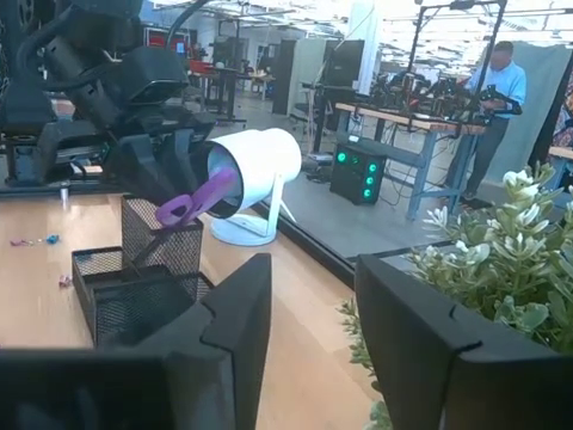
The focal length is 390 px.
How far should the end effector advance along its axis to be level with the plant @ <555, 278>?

around 2.9 centimetres

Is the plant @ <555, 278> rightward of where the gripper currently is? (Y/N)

Y

